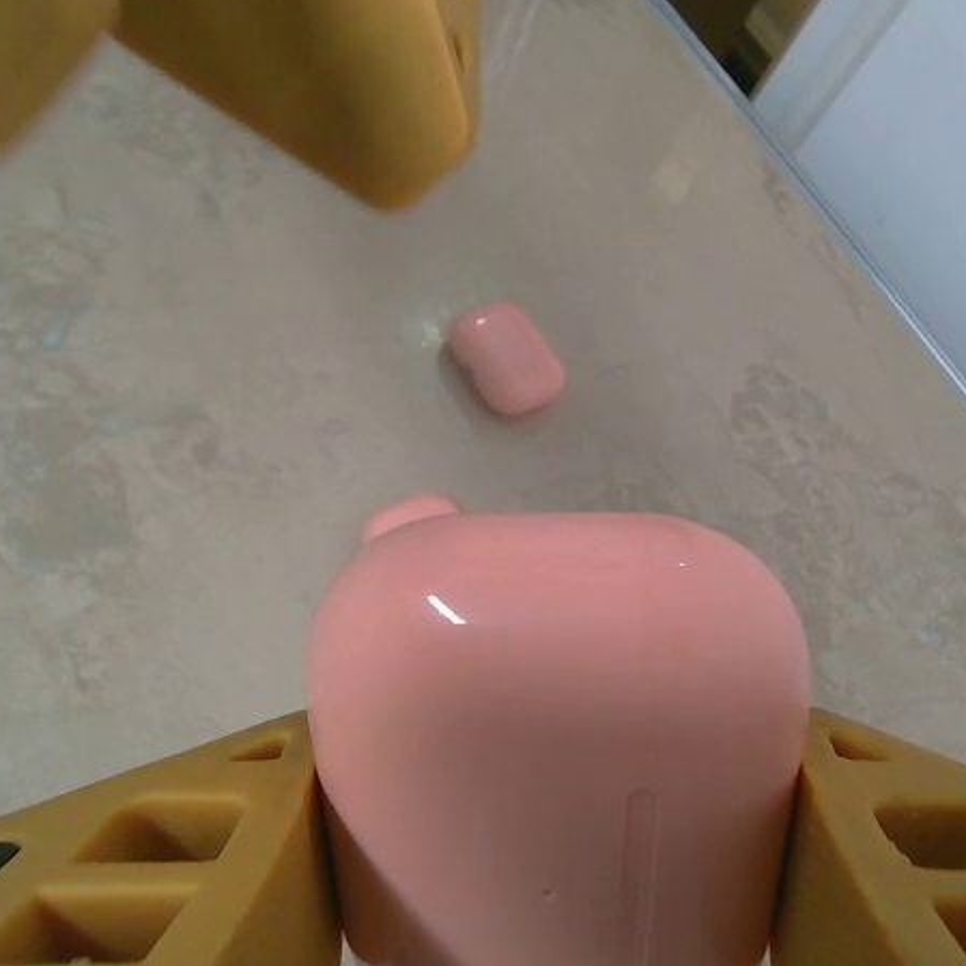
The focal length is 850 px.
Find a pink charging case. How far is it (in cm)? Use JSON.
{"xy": [562, 700], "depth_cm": 6.6}
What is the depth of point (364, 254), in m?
0.438
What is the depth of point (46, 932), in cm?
6.0
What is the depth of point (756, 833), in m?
0.073
